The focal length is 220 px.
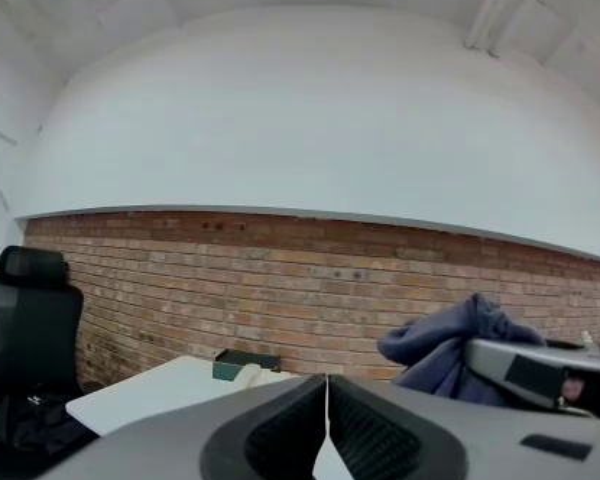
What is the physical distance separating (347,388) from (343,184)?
2.699ft

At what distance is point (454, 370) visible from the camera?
0.12m

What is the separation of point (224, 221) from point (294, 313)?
0.54 m

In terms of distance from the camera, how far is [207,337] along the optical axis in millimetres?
918

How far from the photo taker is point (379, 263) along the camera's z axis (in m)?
0.89

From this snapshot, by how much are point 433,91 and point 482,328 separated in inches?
49.16

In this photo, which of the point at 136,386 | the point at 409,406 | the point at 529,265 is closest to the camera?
the point at 409,406

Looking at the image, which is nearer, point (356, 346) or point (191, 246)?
point (356, 346)

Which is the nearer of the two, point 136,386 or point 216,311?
point 136,386

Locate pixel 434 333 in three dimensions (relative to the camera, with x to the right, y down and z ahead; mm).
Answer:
(107, 74, 145)

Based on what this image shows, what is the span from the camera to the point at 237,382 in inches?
22.86

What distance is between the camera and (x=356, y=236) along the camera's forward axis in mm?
931

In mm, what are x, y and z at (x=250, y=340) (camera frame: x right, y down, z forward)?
(-223, 434, 888)

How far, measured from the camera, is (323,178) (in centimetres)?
85.7

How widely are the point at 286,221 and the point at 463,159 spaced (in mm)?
845

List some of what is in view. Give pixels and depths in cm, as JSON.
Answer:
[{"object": "table", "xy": [161, 395], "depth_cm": 53.0}]

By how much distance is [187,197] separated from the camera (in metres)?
0.93

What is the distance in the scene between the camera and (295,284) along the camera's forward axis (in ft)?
3.02
